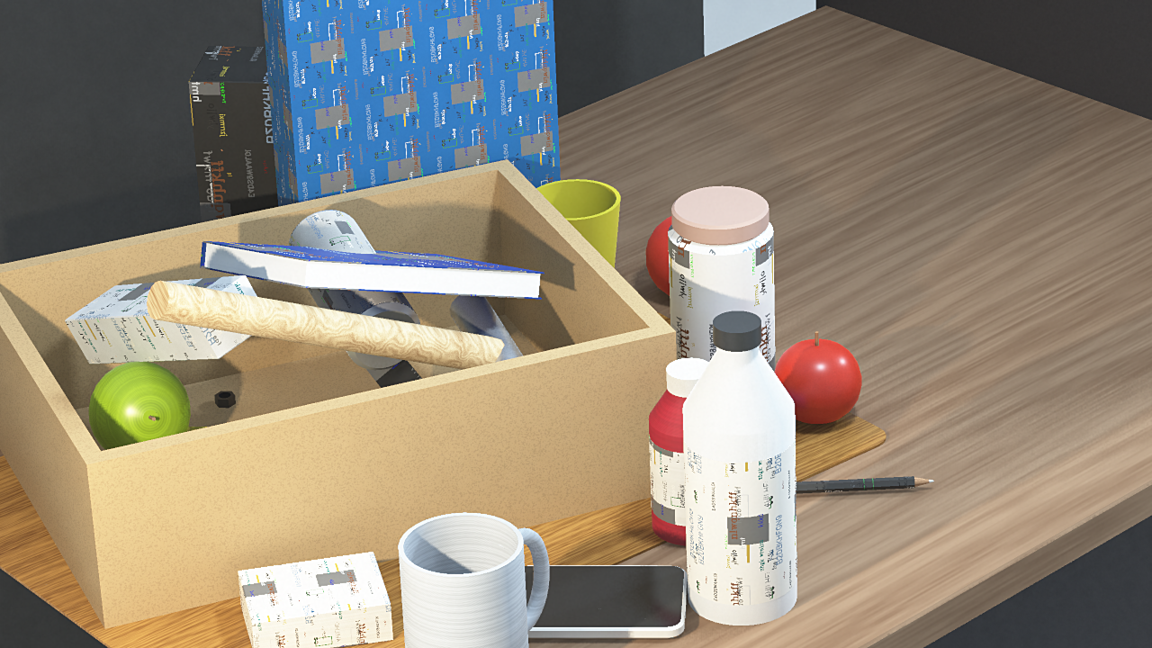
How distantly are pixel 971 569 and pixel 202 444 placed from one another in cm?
50.0

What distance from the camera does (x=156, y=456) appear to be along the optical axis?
7.748ft

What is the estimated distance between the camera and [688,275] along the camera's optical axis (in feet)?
8.515

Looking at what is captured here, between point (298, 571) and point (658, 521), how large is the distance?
243 millimetres

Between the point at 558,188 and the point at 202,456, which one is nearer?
the point at 202,456

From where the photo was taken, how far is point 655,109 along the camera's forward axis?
3.089 m

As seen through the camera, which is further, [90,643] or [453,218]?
[90,643]

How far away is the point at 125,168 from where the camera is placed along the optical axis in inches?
118.30

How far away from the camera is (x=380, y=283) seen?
8.115 feet

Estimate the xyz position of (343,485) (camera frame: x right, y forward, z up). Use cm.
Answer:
(-14.9, 242.4, -10.4)

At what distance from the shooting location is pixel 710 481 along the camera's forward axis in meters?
2.338

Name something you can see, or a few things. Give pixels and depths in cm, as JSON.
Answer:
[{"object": "mug", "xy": [470, 582], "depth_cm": 223.8}, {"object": "jar", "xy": [720, 266], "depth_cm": 258.3}]

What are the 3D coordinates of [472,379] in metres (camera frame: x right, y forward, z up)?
(-0.067, 2.429, -0.036)

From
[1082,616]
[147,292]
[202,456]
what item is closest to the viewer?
[202,456]

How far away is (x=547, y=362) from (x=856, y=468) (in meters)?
0.244

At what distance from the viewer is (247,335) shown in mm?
2437

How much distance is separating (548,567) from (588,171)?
707 mm

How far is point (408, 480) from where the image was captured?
8.011ft
